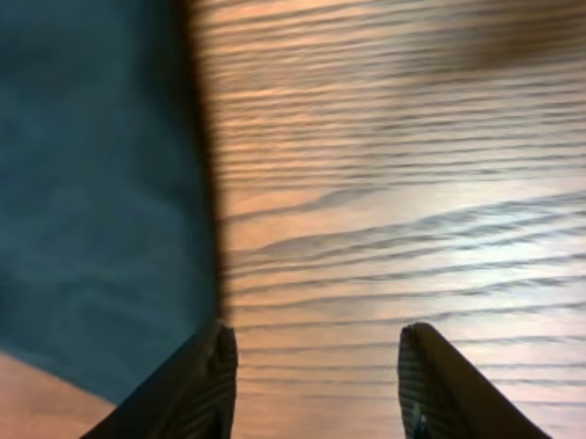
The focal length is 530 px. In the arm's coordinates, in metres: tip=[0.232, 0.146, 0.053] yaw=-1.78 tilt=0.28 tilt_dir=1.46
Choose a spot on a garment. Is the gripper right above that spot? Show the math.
Garment: at (5, 217)
Going straight down, the gripper lands at: (379, 183)
Gap right in the image ≈ -0.141 m
Gap up in the image ≈ -0.037 m
Image right, in the arm's axes = (cos(yaw), sin(yaw)) = (cos(-1.78), sin(-1.78)) = (-0.208, -0.978)
Image up, in the arm's axes = (-sin(yaw), cos(yaw)) = (0.978, -0.208)
Move = gap right × image right + gap up × image up = -0.141 × (-0.208, -0.978) + (-0.037) × (0.978, -0.208) = (-0.007, 0.146) m
Target = tip + move = (0.232, 0.146) + (-0.007, 0.146) = (0.225, 0.292) m
Distance to move = √((-0.007)² + 0.146²) = 0.146 m
Lined up (within 0.02 m)? 0.146 ≥ 0.02, so no
